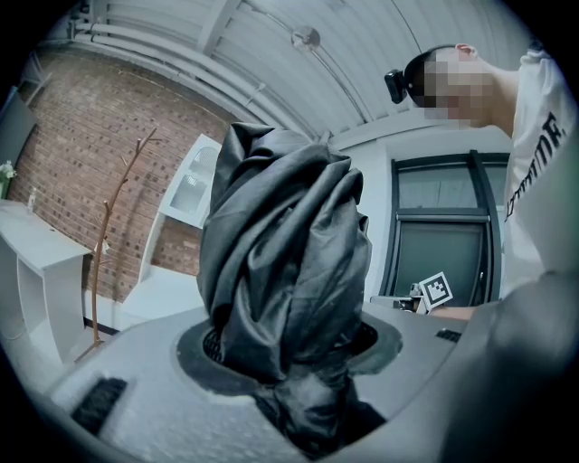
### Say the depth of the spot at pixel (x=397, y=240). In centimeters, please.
It's about 104.7 cm away.

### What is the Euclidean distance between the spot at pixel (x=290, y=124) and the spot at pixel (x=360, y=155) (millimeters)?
~862 mm

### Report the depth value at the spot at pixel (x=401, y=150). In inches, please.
Close to 44.3 in.

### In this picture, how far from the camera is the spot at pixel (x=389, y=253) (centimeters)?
103.1 cm or so.

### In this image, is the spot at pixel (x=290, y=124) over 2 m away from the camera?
no

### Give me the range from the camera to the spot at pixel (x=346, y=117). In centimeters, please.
127.5 cm, roughly.

